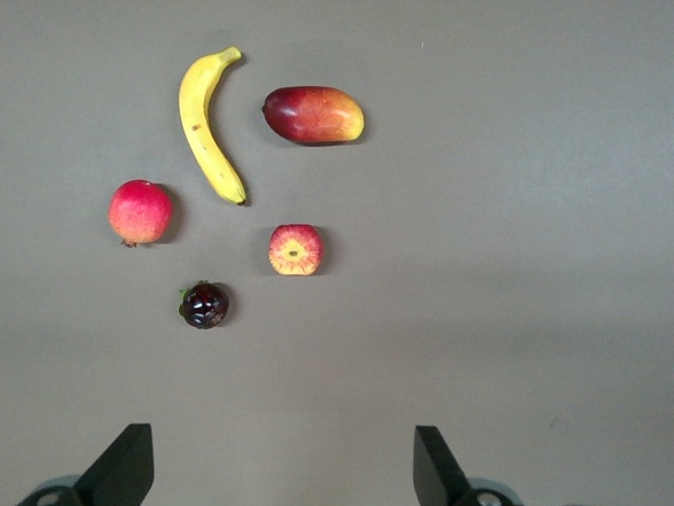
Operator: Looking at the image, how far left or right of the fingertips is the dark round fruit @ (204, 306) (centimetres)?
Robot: 12.6 cm left, approximately.
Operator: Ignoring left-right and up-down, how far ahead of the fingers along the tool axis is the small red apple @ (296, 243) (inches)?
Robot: 14.8 in.
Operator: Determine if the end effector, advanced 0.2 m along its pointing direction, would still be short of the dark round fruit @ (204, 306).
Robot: yes
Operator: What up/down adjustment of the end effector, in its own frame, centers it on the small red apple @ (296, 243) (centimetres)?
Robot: Shift 7.3 cm up.
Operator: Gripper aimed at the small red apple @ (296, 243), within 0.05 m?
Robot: no
